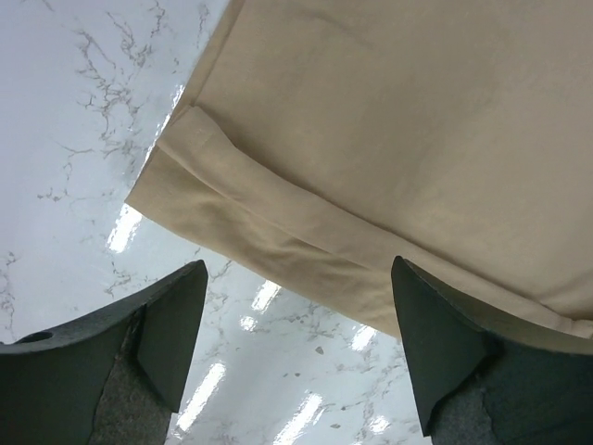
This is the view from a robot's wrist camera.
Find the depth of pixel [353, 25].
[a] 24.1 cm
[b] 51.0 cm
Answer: a
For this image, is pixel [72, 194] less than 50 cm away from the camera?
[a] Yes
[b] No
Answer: a
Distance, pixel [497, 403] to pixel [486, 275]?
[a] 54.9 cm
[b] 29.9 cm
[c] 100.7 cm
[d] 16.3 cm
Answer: b
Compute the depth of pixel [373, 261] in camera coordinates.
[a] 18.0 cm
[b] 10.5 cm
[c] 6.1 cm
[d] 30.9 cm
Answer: d
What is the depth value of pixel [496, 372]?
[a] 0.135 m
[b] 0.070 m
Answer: b
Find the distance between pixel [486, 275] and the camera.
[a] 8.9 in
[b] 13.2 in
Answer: b
